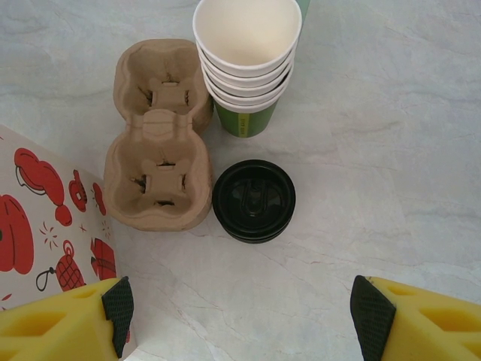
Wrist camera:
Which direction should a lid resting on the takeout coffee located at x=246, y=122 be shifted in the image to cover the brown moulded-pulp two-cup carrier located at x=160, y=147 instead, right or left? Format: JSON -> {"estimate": "left"}
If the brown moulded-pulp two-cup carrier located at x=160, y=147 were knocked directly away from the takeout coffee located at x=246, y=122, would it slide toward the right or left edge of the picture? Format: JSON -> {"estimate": "left"}
